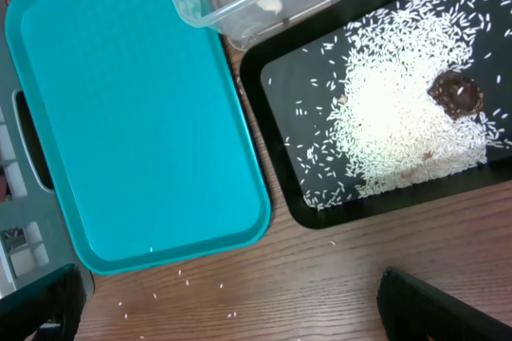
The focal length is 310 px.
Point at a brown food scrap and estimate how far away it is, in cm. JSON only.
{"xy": [454, 91], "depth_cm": 25.1}
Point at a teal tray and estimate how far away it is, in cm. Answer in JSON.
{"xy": [123, 72], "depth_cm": 39.3}
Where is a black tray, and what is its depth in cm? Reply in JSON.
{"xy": [511, 165], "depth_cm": 25.4}
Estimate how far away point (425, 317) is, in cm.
7.3
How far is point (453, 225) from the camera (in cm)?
28.6
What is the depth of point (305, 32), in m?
0.30
